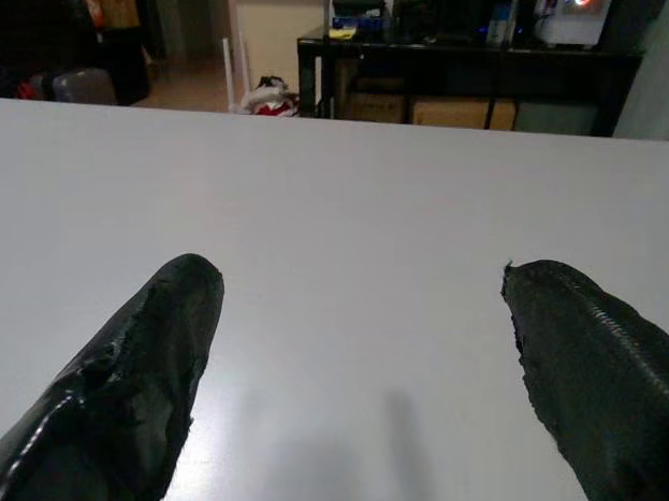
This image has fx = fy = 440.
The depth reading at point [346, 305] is 28.2 centimeters.
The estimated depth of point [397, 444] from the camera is 20.0 centimeters.
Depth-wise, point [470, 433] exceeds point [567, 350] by 12.8 centimeters.
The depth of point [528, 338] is 9.1 centimeters.
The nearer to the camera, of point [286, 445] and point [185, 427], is point [185, 427].
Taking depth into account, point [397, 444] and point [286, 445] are 5.1 centimeters apart.
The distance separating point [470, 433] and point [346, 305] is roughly 10.8 centimeters.
